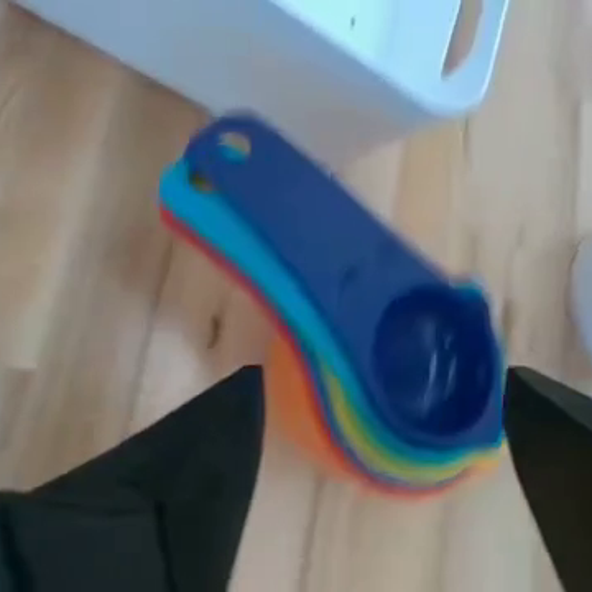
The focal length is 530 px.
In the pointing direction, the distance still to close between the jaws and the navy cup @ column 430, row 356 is 64 millimetres.
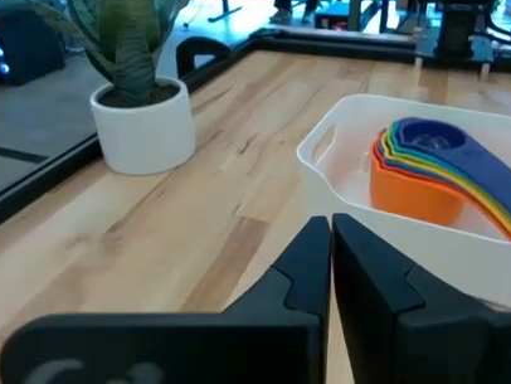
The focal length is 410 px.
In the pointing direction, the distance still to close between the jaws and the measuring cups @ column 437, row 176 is 169 millimetres.
